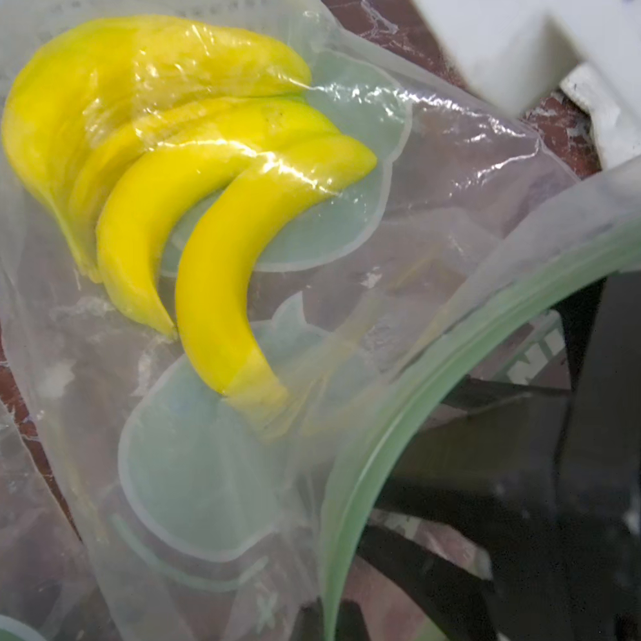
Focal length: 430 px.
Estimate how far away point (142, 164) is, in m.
0.199
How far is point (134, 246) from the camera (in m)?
0.189
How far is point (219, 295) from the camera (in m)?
0.185
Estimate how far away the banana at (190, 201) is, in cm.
21.0
